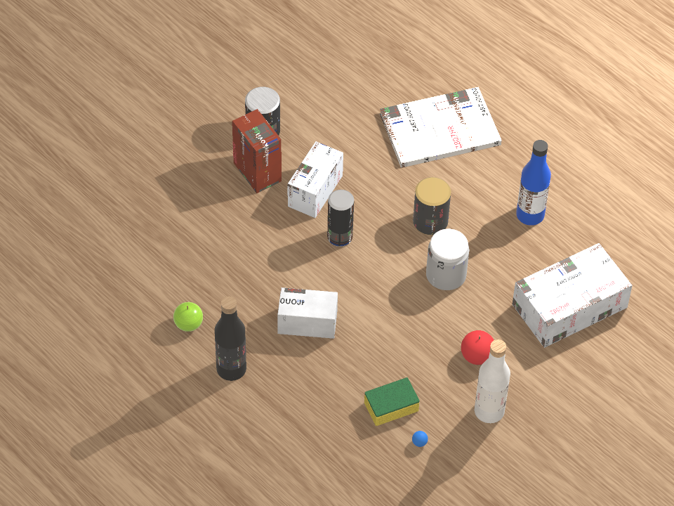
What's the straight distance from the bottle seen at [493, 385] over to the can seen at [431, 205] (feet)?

About 1.5 feet

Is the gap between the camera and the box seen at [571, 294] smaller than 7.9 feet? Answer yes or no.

No

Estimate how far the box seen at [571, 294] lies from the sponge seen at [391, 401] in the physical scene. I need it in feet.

About 1.4 feet

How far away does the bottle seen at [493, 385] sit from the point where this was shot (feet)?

About 13.9 feet

